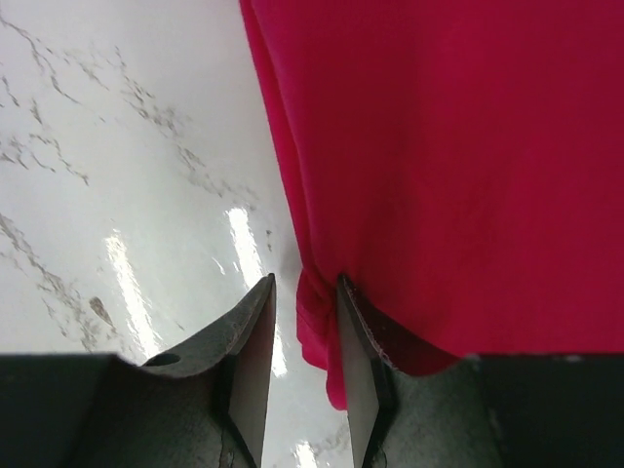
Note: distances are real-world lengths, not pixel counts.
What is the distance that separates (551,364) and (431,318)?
121mm

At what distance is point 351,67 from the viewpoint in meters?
0.13

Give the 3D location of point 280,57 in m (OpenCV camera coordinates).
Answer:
(-0.010, -0.060, 0.128)

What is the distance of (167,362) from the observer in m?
0.07

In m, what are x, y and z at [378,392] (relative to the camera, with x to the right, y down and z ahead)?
(0.012, 0.027, 0.064)

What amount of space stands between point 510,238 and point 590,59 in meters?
0.06

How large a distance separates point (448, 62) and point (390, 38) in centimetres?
2.1

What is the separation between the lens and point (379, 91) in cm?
13.1

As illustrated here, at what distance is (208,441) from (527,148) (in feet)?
0.43

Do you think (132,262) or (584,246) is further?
(132,262)

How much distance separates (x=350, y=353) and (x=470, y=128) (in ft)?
0.28

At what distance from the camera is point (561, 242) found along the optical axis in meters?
0.14

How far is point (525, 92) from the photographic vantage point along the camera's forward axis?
0.411 feet

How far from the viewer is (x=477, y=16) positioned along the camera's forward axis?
12.0 centimetres

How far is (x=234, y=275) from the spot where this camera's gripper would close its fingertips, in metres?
0.04

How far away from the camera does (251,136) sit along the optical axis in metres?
0.15

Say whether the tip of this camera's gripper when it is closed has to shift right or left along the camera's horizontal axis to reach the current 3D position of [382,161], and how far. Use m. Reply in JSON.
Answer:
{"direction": "right", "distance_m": 0.028}

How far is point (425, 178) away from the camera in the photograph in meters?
0.14

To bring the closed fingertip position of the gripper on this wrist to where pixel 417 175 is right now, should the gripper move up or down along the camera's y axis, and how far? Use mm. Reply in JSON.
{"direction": "up", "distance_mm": 42}

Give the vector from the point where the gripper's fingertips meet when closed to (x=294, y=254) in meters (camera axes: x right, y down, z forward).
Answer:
(-0.004, -0.012, 0.010)

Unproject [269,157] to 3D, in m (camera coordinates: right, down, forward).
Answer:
(-0.016, -0.030, 0.150)

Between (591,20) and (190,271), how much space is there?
0.560 feet

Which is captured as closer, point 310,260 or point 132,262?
point 310,260

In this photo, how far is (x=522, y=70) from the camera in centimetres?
12.4
